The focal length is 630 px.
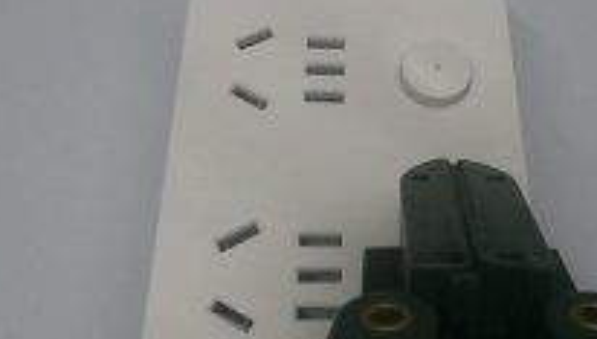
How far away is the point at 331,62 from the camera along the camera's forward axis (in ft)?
0.416

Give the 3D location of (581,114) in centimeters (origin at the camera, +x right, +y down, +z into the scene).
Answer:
(7.4, -1.5, 15.7)

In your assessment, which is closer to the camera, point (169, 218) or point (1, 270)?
point (169, 218)

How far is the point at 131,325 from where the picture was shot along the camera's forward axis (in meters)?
0.138

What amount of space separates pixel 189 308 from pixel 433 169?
46mm

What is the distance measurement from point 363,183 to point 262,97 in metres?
0.026

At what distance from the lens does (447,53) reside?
0.126 m

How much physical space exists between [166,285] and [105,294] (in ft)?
0.126

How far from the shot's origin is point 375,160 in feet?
0.384

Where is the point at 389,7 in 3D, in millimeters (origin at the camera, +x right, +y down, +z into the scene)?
(20, -34, 132)

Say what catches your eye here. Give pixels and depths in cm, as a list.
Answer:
- round button (436, 73): 12.4 cm
- white power strip (276, 120): 12.1 cm

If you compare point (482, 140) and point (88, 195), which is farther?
point (88, 195)

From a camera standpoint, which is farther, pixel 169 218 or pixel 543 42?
pixel 543 42

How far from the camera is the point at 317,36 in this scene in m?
0.130

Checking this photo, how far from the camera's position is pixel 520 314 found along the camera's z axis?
7.1cm

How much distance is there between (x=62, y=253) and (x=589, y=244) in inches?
4.72

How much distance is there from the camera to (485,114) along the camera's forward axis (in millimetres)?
121

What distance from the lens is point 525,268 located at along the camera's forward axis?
70mm
